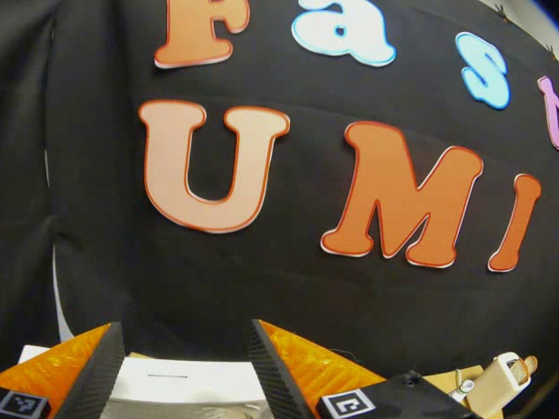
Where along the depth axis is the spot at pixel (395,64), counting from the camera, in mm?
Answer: 513 mm.
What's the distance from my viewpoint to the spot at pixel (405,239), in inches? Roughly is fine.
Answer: 23 in.
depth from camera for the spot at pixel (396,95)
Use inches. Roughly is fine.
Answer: 21 in.
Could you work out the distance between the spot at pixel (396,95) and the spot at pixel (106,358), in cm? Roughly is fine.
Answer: 63 cm.
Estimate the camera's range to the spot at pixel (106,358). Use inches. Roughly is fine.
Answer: 4 in.
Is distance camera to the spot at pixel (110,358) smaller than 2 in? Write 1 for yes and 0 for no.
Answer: 0
